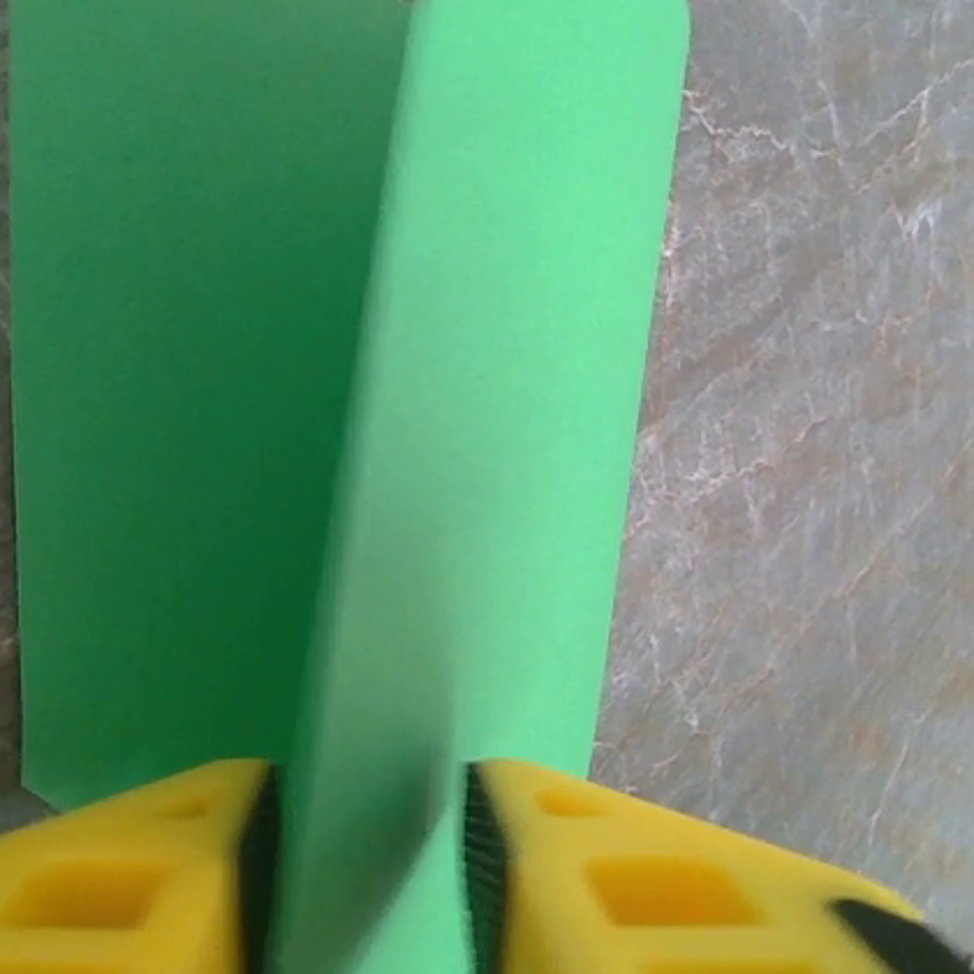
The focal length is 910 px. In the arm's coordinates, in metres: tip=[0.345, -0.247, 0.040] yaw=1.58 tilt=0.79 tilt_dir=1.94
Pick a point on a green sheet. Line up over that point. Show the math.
Green sheet: pixel (366, 623)
Going straight down, the gripper lands at: (370, 799)
Offset right in the picture ≈ -0.005 m
Offset up in the picture ≈ 0.022 m
Picture right, in the arm's axes = (cos(yaw), sin(yaw)) = (cos(1.58), sin(1.58)) = (-0.009, 1.000)
Picture up, in the arm's axes = (-sin(yaw), cos(yaw)) = (-1.000, -0.009)
Move = offset right × picture right + offset up × picture up = -0.005 × (-0.009, 1.000) + 0.022 × (-1.000, -0.009) = (-0.022, -0.005) m
Goal = tip + move = (0.345, -0.247) + (-0.022, -0.005) = (0.323, -0.252) m
Distance to move = √((-0.022)² + (-0.005)²) = 0.023 m
Lined up before moving (within 0.02 m)? 0.023 ≥ 0.02, so no
